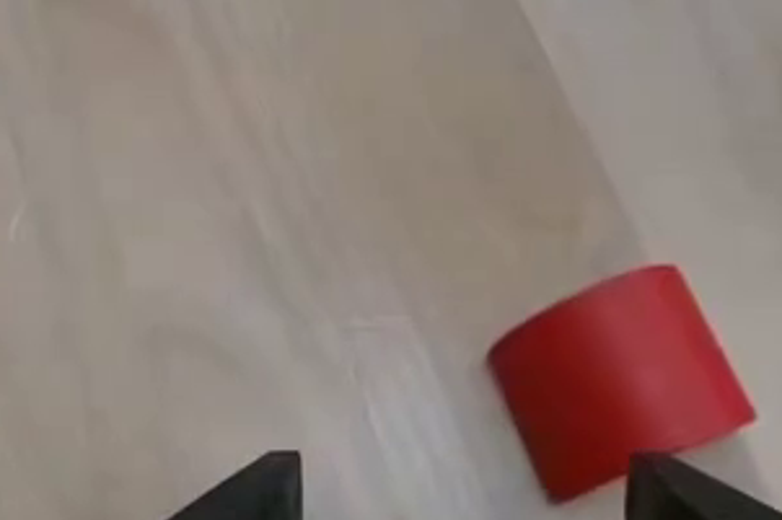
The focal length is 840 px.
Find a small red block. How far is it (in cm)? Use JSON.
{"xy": [620, 376], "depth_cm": 13.1}
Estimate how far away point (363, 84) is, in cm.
16.6
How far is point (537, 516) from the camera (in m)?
0.14
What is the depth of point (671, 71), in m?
0.17
